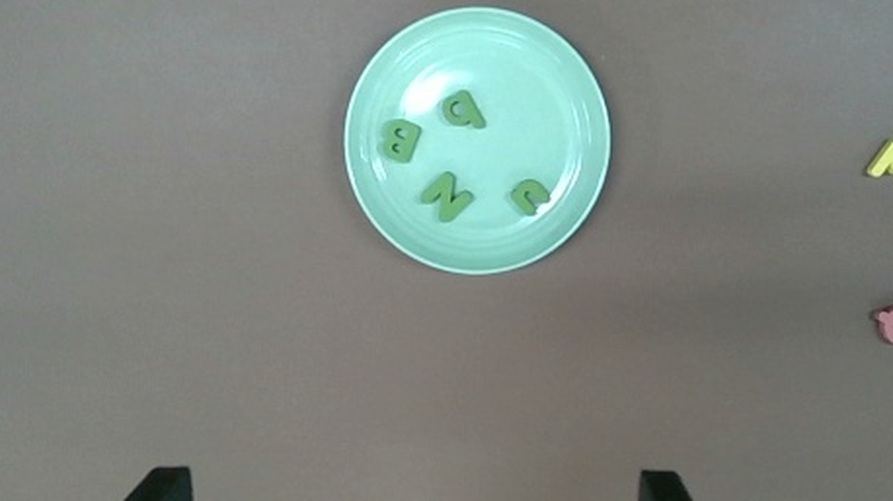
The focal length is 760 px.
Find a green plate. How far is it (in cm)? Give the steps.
Position in the image: (476, 133)
Endpoints: (477, 8), (477, 273)
Size in pixels = 273 - 8 = 265 px
Actual size: about 19.9 cm
Depth = focal length * actual size / size in pixels = 760 * 19.9 / 265 = 57.1 cm
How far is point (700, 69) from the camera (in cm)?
57.5
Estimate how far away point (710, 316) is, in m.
0.607
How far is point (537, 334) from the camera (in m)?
0.616
